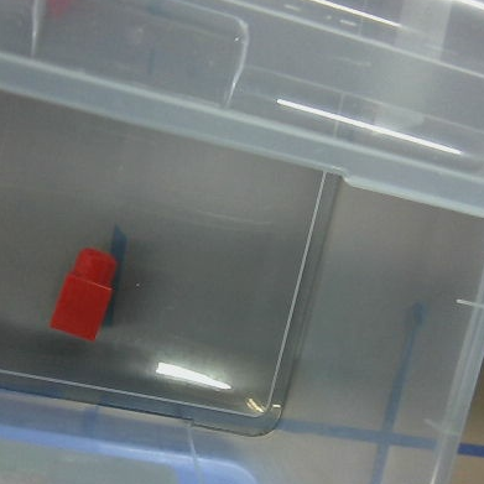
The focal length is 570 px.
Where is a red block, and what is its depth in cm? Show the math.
Pixel: (86, 293)
Endpoints: (72, 333), (100, 251)
Apparent size = √((100 − 72)² + (333 − 251)²) = 87 px
Physical size ≈ 5.7 cm
Distance from the camera = focal length × physical size / apparent size = 570 × 5.7 / 87 = 37.3 cm
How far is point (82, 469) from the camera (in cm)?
31.5
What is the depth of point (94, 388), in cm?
41.0
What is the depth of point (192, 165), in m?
0.402
